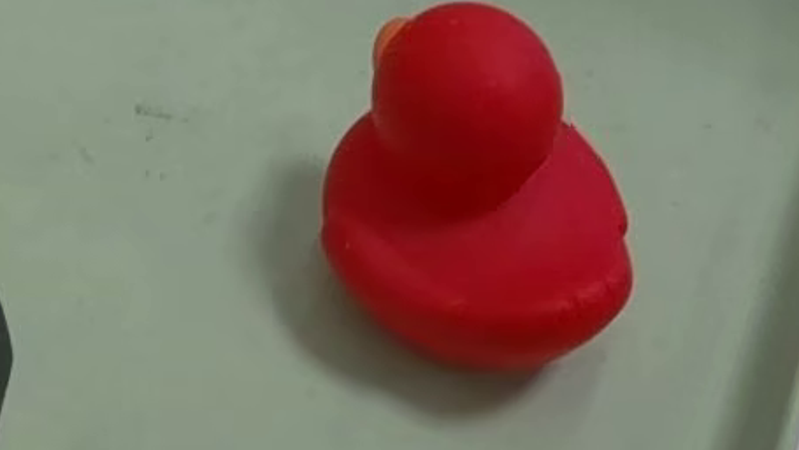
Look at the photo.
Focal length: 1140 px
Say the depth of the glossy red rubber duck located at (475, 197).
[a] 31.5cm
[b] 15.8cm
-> b
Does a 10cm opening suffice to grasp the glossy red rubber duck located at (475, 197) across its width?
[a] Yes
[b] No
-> a
